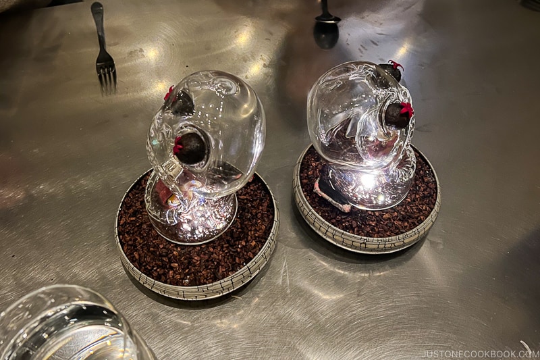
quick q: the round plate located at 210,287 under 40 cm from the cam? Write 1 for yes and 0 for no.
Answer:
0
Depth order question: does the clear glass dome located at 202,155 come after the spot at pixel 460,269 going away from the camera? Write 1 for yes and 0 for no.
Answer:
0
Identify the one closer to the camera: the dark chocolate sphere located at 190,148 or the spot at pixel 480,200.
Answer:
dark chocolate sphere located at 190,148
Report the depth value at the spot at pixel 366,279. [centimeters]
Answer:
58.9
